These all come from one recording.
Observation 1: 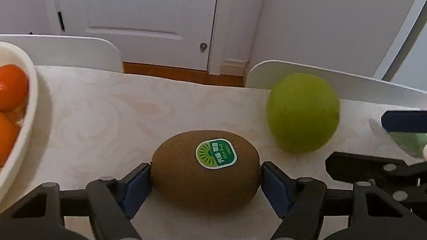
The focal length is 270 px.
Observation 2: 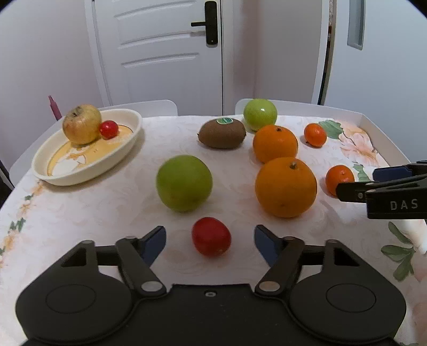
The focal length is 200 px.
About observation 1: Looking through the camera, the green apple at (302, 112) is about 16.2 centimetres away.
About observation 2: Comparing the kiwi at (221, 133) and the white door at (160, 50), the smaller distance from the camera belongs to the kiwi.
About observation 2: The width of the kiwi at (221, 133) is 4.4 centimetres.
